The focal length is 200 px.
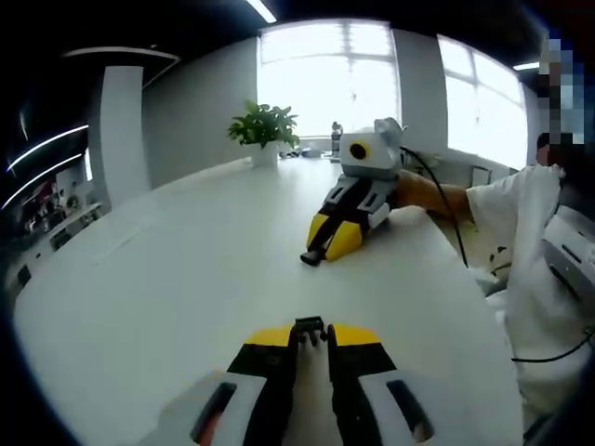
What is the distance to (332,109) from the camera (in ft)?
6.567

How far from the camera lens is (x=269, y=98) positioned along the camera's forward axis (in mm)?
2036

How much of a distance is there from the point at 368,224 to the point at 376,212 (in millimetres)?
18

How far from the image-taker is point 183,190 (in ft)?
2.116

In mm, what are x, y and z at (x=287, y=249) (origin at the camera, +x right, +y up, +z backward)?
(-23, -19, -243)

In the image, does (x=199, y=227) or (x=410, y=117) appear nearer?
(x=199, y=227)

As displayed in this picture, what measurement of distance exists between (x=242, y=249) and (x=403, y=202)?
0.831 ft

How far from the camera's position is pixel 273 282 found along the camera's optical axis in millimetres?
189

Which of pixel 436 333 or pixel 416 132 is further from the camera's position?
pixel 416 132

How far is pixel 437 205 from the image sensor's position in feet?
0.950

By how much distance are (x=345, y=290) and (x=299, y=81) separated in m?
2.581

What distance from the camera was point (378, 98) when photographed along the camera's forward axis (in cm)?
181.6

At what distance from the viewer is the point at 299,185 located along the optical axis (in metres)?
0.536

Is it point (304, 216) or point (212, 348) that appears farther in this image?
point (304, 216)

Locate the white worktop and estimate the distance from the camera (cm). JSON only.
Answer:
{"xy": [167, 279], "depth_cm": 19.2}

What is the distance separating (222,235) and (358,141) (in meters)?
0.237

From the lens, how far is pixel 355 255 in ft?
0.735

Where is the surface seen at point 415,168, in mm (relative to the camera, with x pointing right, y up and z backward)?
(1146, 694, -1773)
